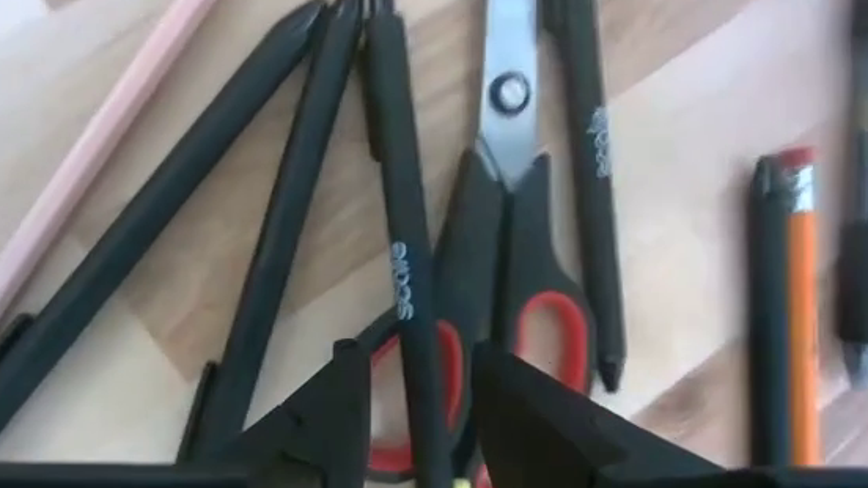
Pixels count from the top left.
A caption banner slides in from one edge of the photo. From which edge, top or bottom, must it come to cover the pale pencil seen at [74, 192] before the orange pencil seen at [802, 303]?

Top.

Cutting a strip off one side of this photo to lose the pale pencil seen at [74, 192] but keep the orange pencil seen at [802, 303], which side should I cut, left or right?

Left.

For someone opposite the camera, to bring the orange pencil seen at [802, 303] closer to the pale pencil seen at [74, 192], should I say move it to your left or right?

Right.

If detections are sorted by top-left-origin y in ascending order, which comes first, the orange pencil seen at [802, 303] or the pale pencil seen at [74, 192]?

The pale pencil.

